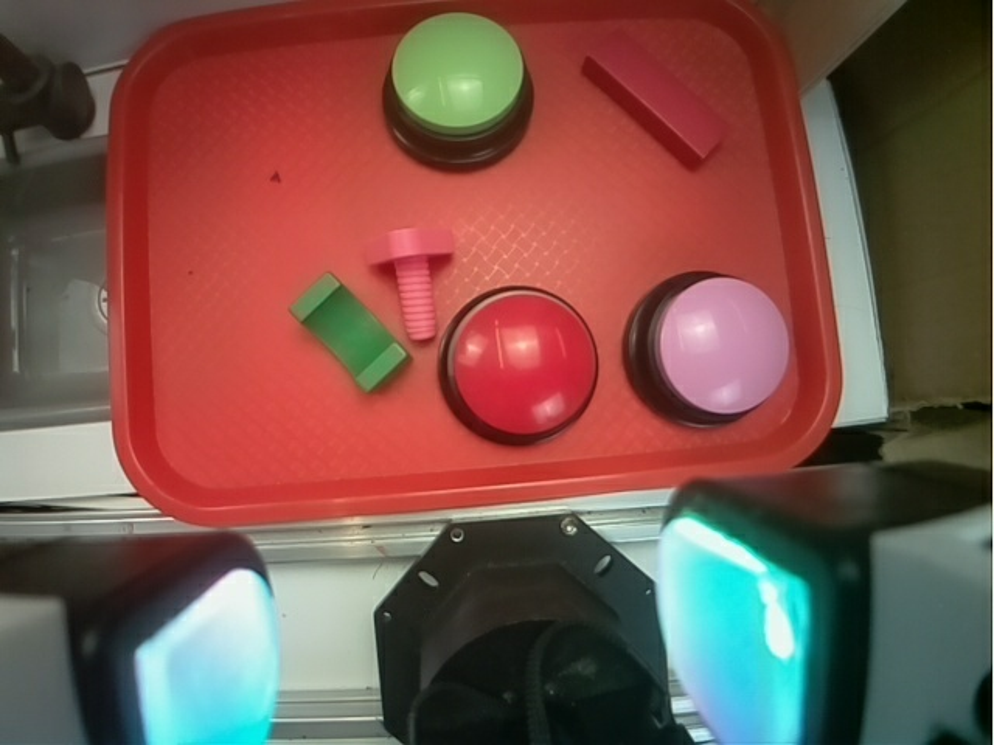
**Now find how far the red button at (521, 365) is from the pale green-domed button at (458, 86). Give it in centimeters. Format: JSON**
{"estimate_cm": 15.6}

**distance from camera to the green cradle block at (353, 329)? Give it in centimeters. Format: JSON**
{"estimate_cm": 28.6}

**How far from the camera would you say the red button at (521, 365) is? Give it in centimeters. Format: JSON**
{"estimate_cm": 26.0}

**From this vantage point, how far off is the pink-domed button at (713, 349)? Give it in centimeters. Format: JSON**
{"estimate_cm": 25.9}

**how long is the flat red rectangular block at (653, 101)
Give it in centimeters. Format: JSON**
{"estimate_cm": 9.5}

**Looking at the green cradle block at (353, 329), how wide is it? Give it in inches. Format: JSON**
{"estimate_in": 1.3}

